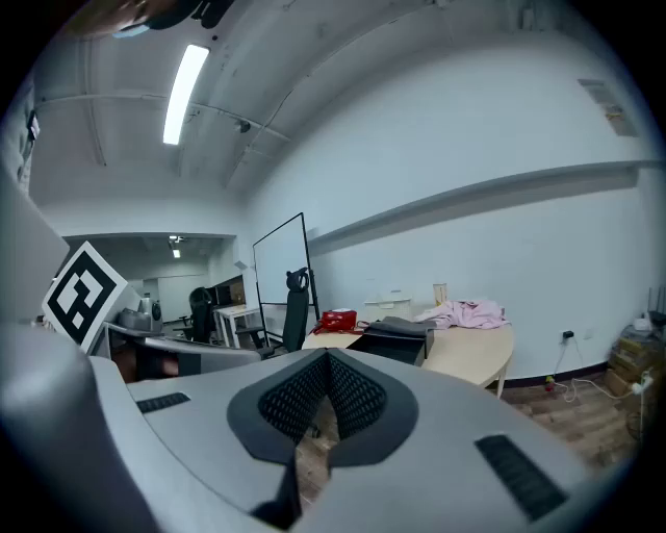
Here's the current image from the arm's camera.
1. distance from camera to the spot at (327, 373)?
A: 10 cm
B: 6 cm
A
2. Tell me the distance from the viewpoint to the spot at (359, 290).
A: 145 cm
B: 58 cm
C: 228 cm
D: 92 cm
A
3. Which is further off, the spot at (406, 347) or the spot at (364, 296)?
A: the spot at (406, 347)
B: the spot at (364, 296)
B
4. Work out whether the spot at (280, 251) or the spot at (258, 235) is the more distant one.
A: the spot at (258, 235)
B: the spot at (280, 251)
A
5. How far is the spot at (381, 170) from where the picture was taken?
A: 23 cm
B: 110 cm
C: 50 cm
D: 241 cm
B
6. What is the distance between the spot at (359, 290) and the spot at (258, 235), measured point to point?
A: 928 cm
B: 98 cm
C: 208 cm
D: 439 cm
C
